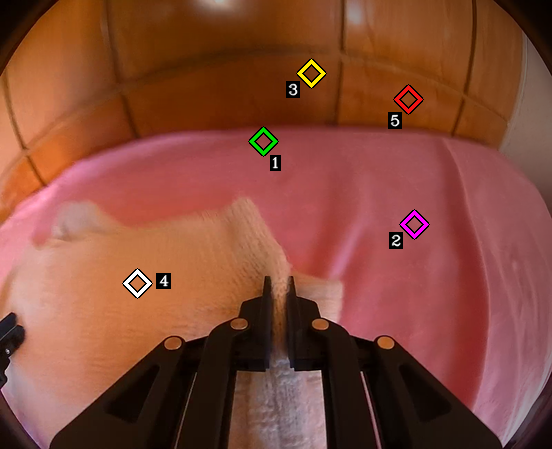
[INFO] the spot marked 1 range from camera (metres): 0.278
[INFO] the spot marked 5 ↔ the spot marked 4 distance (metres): 0.532
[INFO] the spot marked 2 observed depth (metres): 0.182
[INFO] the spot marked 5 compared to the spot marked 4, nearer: spot marked 4
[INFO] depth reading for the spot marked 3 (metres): 0.289
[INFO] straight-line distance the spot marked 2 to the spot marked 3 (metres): 0.295
